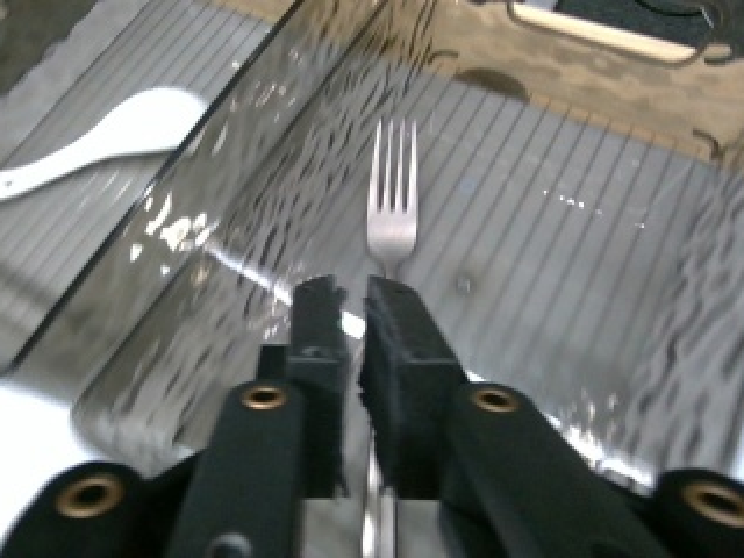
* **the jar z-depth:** not found
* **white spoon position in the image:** (94, 142)
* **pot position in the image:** can't see any pot
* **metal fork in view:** yes
